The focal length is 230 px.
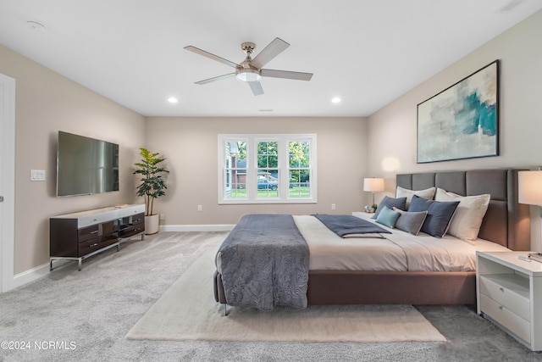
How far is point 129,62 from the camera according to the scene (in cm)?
279

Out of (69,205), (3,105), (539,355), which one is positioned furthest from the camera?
(69,205)

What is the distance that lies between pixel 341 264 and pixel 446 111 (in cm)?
243

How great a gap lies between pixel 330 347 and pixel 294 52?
2.81 m

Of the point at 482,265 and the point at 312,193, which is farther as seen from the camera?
the point at 312,193

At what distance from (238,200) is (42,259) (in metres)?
3.24

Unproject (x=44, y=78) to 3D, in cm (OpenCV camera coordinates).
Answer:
(-288, -130, 290)

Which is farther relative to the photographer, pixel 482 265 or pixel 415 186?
pixel 415 186

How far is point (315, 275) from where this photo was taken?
78.5 inches

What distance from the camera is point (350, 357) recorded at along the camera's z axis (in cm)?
156

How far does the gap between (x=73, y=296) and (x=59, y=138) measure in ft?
6.51

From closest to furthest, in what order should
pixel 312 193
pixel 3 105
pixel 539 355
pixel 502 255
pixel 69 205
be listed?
pixel 539 355
pixel 502 255
pixel 3 105
pixel 69 205
pixel 312 193

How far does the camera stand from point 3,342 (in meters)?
1.70

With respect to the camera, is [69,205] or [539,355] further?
[69,205]

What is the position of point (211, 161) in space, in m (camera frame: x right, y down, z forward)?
(-1.36, -0.44, 5.19)

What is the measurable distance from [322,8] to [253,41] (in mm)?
764

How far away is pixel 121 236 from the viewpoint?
378cm

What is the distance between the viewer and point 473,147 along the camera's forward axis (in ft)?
8.27

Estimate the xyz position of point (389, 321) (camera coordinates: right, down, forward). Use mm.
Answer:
(995, 1184, 1921)

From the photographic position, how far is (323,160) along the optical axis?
5258mm

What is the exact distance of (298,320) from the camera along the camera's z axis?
1.94 m

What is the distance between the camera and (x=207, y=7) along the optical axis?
1.90 meters

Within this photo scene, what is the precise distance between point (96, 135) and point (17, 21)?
6.38 feet
